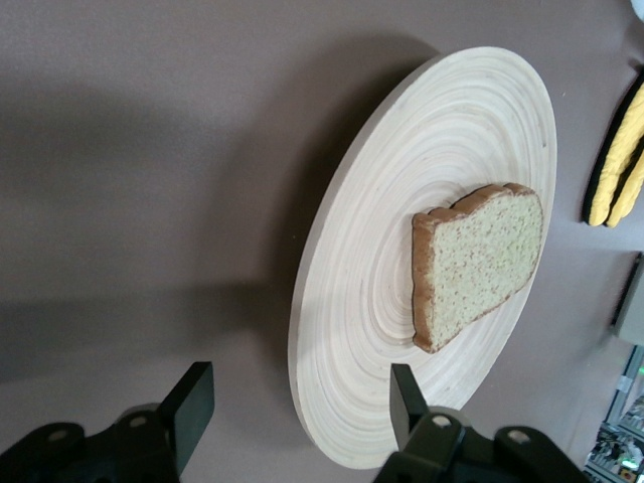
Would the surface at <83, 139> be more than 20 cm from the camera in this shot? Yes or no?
no

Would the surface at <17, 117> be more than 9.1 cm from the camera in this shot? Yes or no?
yes

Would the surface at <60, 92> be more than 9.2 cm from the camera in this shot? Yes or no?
yes

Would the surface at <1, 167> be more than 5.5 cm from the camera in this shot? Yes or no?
yes

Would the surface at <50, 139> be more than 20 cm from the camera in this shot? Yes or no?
no

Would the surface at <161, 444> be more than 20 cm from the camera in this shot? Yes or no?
no

